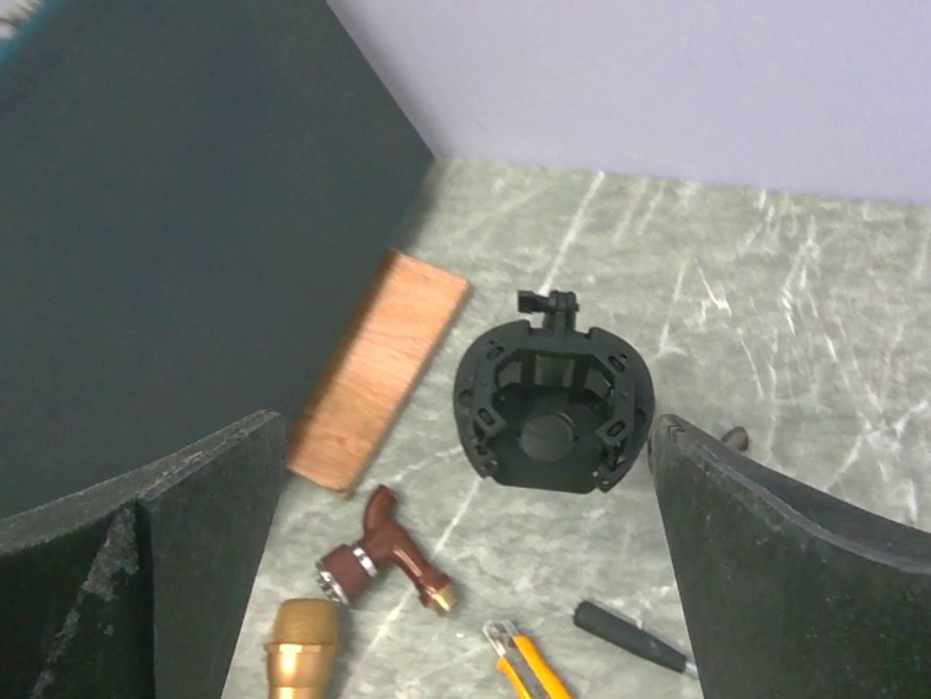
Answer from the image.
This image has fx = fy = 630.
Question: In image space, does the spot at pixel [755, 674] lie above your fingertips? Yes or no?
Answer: No.

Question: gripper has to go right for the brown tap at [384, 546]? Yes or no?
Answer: No

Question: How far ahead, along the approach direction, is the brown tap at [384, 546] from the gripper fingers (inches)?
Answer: Roughly 4.2 in ahead of the tips.

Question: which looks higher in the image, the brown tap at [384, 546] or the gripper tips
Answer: The gripper tips are higher in the image.

